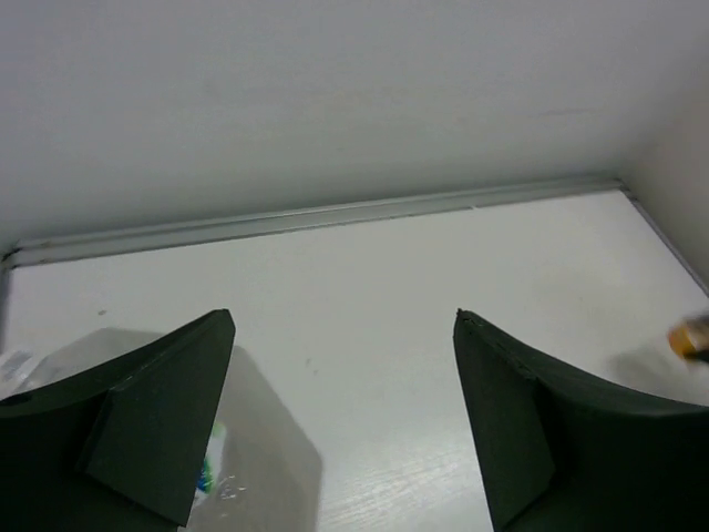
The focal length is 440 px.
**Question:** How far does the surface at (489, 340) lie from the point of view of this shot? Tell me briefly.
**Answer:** The surface at (489, 340) sits 11.2 centimeters from the camera.

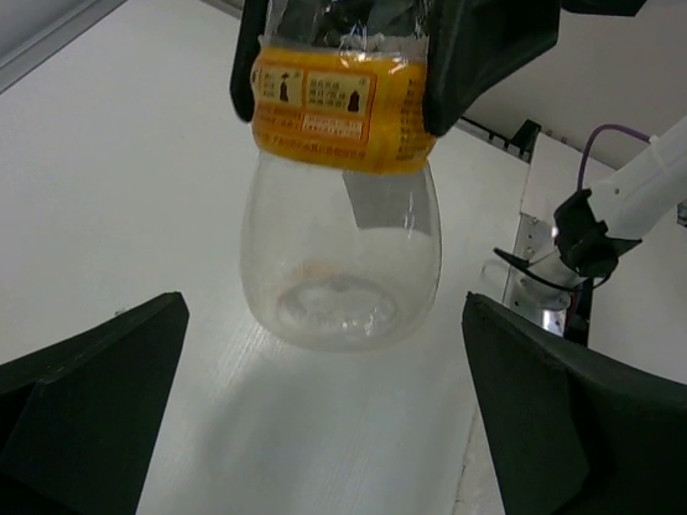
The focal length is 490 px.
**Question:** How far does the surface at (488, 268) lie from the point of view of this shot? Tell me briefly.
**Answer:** The surface at (488, 268) sits 66.6 centimeters from the camera.

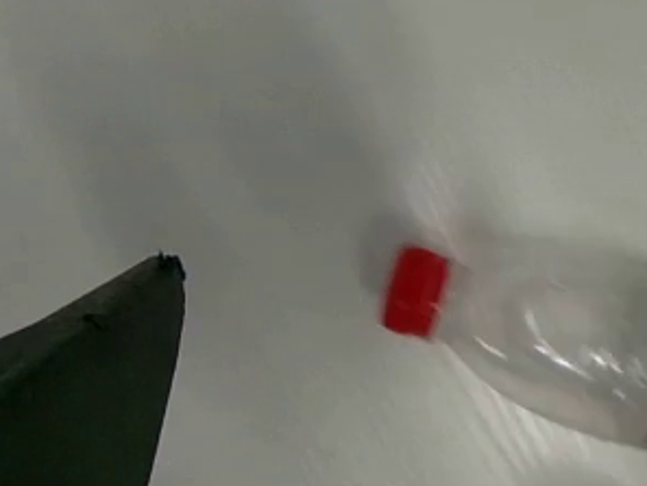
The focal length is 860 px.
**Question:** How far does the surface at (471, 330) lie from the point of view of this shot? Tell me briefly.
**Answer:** The surface at (471, 330) sits 34.2 centimeters from the camera.

